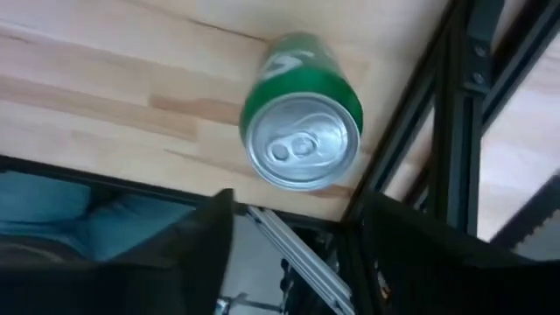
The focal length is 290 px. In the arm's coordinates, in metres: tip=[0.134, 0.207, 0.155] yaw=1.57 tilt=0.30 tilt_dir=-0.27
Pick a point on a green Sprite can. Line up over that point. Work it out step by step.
Green Sprite can: at (301, 131)
Spot straight below the gripper: (305, 151)
Gap right in the picture ≈ -0.003 m
Gap up in the picture ≈ 0.010 m
Picture right, in the arm's axes = (cos(yaw), sin(yaw)) = (cos(1.57), sin(1.57)) = (0.001, 1.000)
Picture up, in the arm's axes = (-sin(yaw), cos(yaw)) = (-1.000, 0.001)
Move = gap right × picture right + gap up × picture up = -0.003 × (0.001, 1.000) + 0.010 × (-1.000, 0.001) = (-0.010, -0.003) m
New position = tip + move = (0.134, 0.207) + (-0.010, -0.003) = (0.124, 0.204) m
Distance to move = √((-0.010)² + (-0.003)²) = 0.010 m
Lined up before moving (within 0.02 m)? 0.010 < 0.02, so yes
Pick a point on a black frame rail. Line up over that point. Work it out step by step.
Black frame rail: at (437, 114)
Spot straight below the gripper: (305, 151)
Gap right in the picture ≈ 0.088 m
Gap up in the picture ≈ -0.012 m (measured in the arm's xy plane; from this camera angle, the point appears above the landing spot)
Picture right, in the arm's axes = (cos(yaw), sin(yaw)) = (cos(1.57), sin(1.57)) = (0.001, 1.000)
Picture up, in the arm's axes = (-sin(yaw), cos(yaw)) = (-1.000, 0.001)
Move = gap right × picture right + gap up × picture up = 0.088 × (0.001, 1.000) + (-0.012) × (-1.000, 0.001) = (0.012, 0.088) m
New position = tip + move = (0.134, 0.207) + (0.012, 0.088) = (0.146, 0.295) m
Distance to move = √(0.012² + 0.088²) = 0.089 m
Lined up before moving (within 0.02 m)? 0.089 ≥ 0.02, so no
